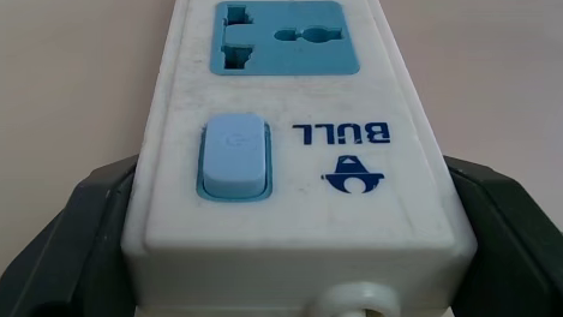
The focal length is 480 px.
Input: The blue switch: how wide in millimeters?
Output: Approximately 11 millimetres
